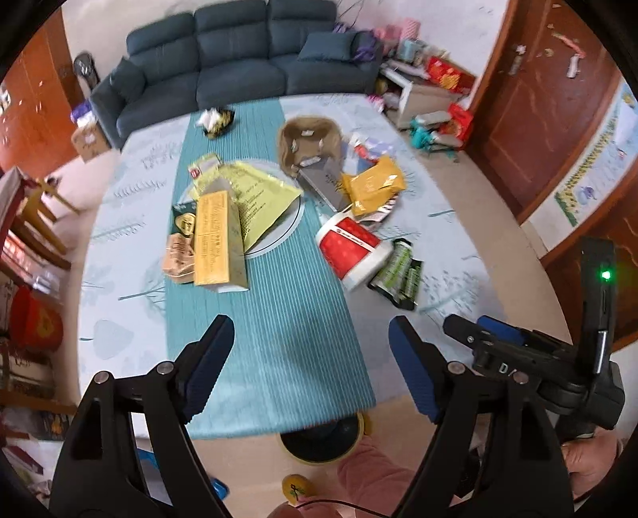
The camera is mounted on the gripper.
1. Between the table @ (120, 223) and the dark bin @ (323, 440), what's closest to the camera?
table
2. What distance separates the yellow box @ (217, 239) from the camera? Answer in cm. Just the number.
30.1
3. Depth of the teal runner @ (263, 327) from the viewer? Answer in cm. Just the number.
31.3
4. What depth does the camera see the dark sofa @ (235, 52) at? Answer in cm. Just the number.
163.7
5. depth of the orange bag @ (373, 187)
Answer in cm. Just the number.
36.3
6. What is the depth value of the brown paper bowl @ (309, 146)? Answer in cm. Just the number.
43.2
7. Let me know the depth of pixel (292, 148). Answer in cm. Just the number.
42.4
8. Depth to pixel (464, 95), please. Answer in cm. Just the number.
161.1
